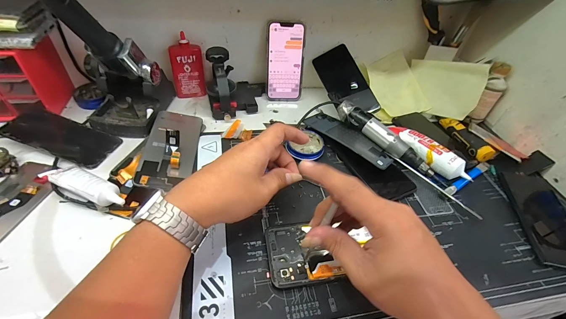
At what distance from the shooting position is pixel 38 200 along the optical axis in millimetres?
359

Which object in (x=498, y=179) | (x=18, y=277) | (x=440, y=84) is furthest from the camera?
(x=440, y=84)

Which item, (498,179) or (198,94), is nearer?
(498,179)

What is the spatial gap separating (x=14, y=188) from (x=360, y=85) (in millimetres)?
574

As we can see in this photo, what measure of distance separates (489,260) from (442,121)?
0.951 ft

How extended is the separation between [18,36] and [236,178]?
1.269 ft

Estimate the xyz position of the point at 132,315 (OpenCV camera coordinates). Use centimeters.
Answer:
(-11.9, 12.4, 21.5)

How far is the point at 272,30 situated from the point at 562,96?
50.2cm

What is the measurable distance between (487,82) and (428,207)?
0.292 metres

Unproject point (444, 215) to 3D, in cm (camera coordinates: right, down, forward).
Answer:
(23.8, 8.3, 40.1)

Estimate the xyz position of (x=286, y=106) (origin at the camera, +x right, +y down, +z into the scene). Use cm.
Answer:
(0.7, -11.0, 56.6)

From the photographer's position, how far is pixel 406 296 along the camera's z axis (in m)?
0.215

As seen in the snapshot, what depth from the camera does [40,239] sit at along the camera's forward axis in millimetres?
325

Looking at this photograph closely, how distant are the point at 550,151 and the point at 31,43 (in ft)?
2.750

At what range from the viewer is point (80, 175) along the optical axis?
36.1cm

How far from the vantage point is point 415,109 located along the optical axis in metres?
0.577

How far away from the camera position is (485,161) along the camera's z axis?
0.481 meters

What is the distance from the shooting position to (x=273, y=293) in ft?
0.992

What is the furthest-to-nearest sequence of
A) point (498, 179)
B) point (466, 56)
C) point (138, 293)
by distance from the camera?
point (466, 56) → point (498, 179) → point (138, 293)

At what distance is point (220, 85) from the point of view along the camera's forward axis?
0.476 m

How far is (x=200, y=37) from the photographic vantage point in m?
0.508

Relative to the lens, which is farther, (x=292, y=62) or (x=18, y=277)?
(x=292, y=62)

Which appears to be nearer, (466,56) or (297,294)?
(297,294)
